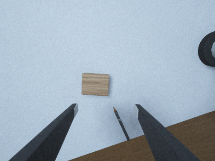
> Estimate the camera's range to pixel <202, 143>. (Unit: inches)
48.9 in.
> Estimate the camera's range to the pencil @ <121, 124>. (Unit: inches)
12.3 in.
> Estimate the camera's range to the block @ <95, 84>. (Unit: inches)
10.6 in.
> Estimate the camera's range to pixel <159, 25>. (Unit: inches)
10.6 in.
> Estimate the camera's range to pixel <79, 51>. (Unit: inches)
11.0 in.
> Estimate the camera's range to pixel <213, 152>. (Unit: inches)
49.7 in.
